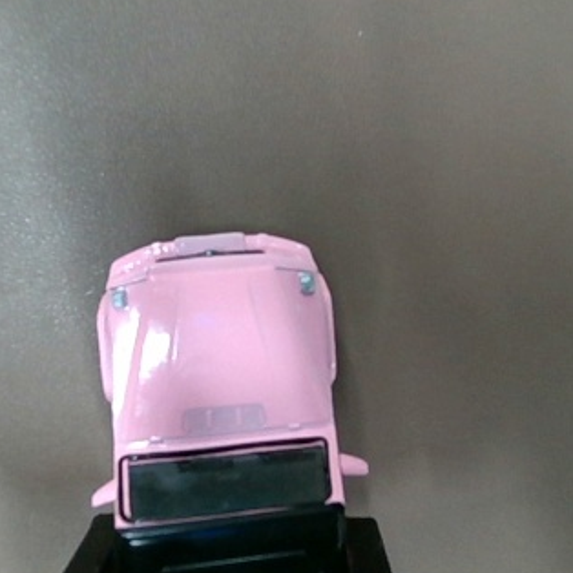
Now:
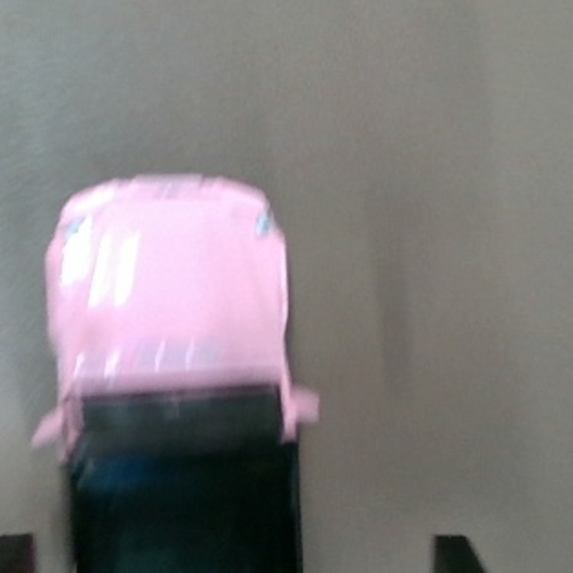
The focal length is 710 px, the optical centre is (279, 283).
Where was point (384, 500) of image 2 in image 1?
out of view
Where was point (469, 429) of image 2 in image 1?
out of view
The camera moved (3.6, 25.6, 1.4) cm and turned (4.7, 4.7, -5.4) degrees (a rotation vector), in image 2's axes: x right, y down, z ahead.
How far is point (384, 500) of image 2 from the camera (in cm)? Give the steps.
Match in image 1: out of view, so can't triangulate
Depth ≈ 18.2 cm
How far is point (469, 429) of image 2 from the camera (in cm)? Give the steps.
Match in image 1: out of view, so can't triangulate
Depth ≈ 18.6 cm
